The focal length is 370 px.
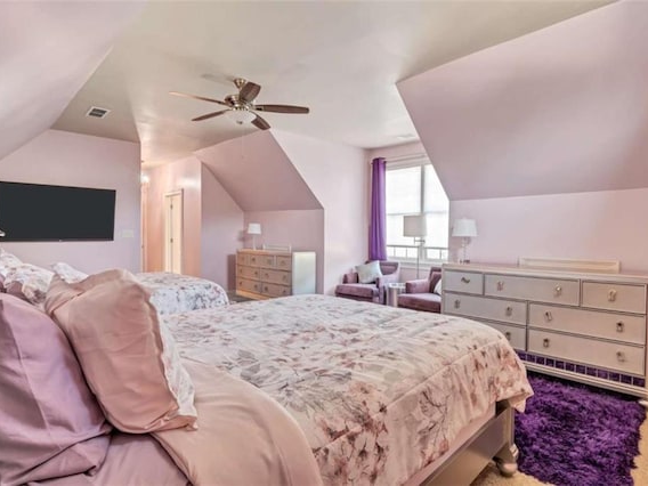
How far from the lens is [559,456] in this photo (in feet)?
6.82

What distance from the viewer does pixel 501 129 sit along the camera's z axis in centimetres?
343

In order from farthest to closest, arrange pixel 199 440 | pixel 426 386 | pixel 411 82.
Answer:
pixel 411 82 > pixel 426 386 > pixel 199 440

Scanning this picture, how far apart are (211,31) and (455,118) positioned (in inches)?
90.5

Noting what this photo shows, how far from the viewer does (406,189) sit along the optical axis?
583cm

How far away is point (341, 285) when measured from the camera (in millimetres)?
5578

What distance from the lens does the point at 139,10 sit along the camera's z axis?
6.84 feet

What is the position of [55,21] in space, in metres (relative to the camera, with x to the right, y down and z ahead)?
(-1.08, -0.89, 1.48)

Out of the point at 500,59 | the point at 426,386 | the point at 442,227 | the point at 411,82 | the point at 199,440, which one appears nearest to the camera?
the point at 199,440

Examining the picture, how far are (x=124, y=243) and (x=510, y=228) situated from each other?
542cm

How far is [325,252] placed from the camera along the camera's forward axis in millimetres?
5887

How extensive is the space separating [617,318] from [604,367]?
16.4 inches

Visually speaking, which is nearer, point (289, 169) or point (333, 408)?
point (333, 408)

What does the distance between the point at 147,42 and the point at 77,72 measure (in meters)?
0.54

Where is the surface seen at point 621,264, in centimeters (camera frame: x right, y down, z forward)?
(267, 19, 330)

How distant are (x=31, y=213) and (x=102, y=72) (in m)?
2.74

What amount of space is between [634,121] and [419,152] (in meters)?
2.89

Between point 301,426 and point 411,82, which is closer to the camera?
point 301,426

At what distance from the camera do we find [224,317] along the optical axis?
2150 mm

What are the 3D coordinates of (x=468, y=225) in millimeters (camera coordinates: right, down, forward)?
(1610, -197, 4094)

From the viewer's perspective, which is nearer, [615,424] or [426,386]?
[426,386]

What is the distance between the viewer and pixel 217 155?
21.1ft

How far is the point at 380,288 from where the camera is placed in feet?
17.4
